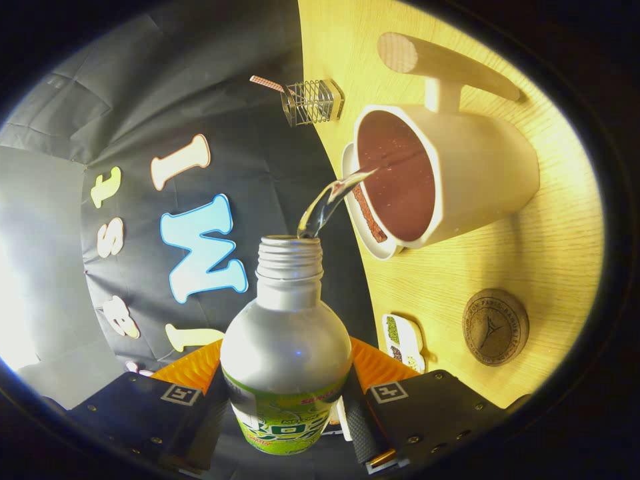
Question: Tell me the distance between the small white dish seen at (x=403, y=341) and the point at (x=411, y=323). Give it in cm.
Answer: 6.2 cm.

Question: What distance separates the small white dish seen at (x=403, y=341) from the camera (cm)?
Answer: 33.9 cm.

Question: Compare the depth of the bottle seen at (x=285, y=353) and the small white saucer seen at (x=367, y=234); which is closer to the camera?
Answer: The bottle.

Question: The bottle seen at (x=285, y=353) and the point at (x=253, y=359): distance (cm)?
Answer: 1.4 cm.

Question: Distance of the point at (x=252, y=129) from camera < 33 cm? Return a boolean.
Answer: False

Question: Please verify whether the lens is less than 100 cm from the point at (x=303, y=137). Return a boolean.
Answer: True

